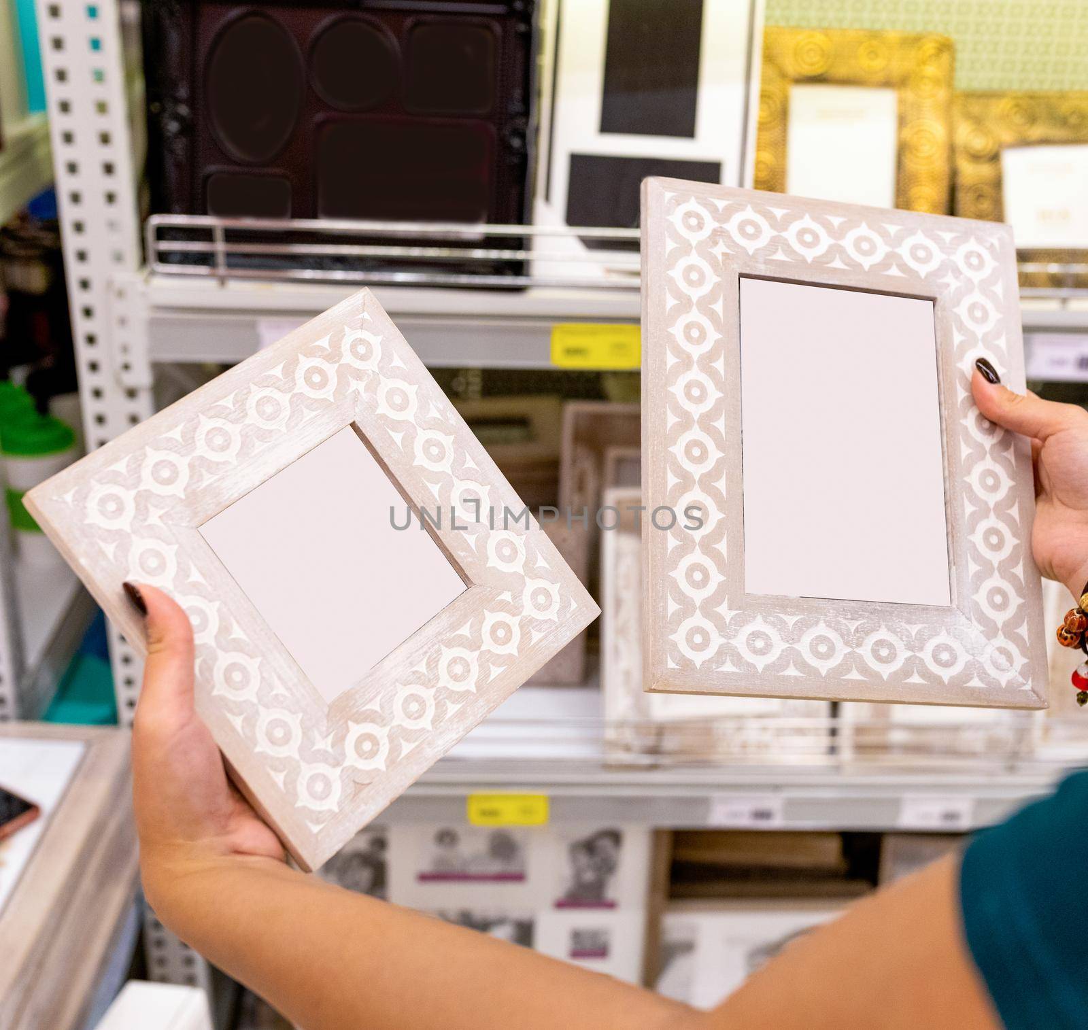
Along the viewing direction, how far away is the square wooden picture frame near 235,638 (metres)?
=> ~0.715 metres
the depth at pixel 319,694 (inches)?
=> ~28.4 inches
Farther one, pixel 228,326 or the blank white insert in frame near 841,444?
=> Pixel 228,326
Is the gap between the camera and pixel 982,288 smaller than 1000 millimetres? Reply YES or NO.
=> YES
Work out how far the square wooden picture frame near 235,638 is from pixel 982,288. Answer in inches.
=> ~16.5 inches
